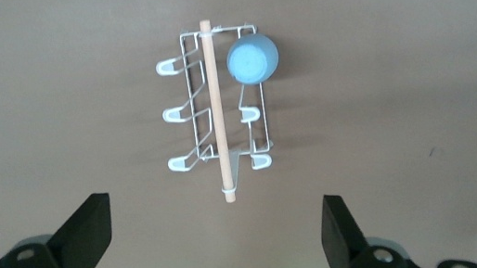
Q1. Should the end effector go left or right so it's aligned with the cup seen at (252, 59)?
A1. Right.

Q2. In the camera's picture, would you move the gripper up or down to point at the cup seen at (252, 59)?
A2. Up.

